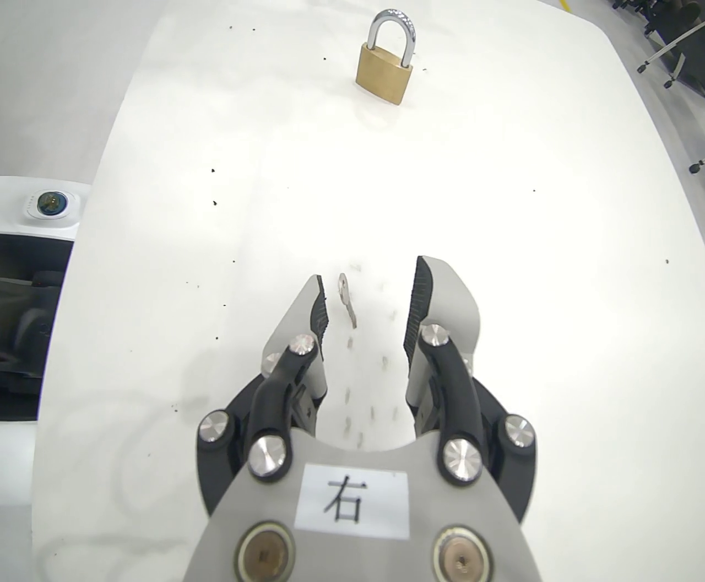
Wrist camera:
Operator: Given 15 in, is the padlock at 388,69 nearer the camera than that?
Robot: yes
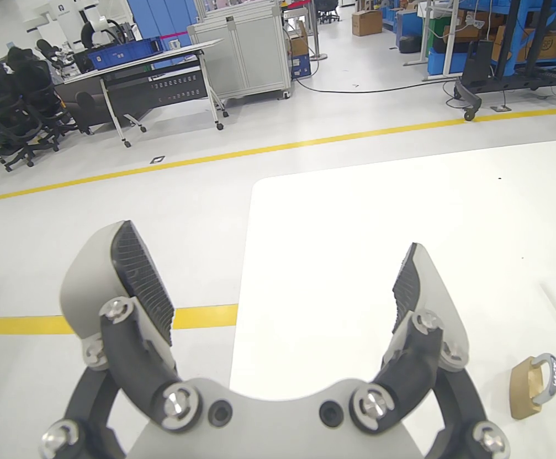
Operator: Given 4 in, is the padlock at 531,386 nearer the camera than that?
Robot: no
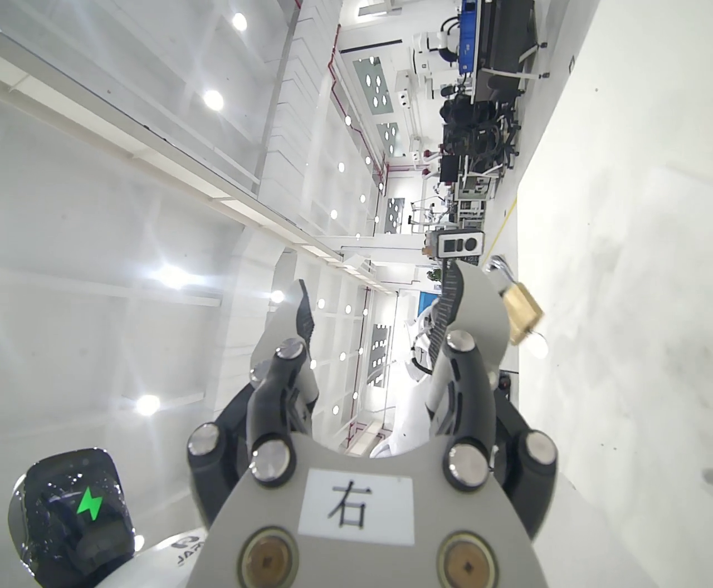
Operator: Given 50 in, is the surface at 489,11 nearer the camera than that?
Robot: no
